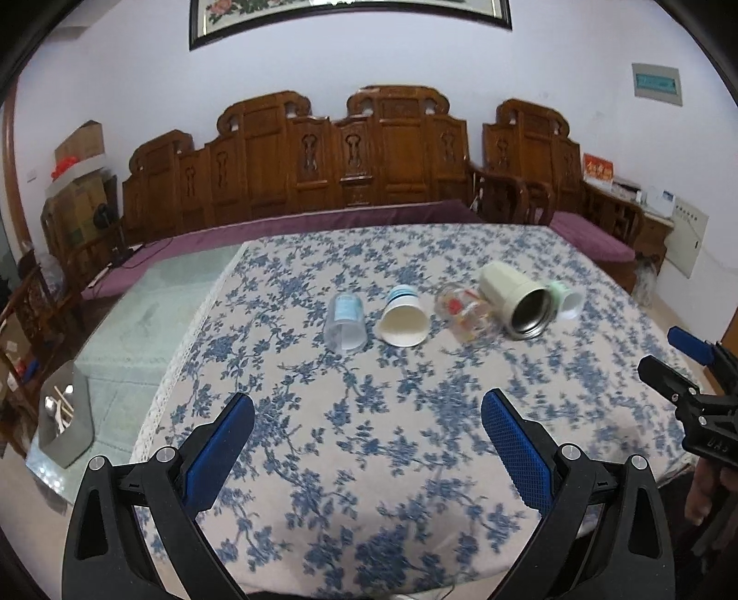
Q: What is the depth value of the spot at (145,340) in inches? Leave out the unit.
A: 17.8
Q: Tell me the distance between the camera and the table at (415,416). Measure in inches. Leave out the unit. Write None for anything that's not in the picture.
A: 12.4
Q: Judging from the image, how far is the cream steel-lined tumbler at (517,300) from the spot at (205,493) in inches? Leave out the unit. Write None for anything that's not in the picture.
A: 15.9
Q: The spot at (555,324): how much farther than the spot at (218,510) in inches? Leave out the unit.
A: 8.1
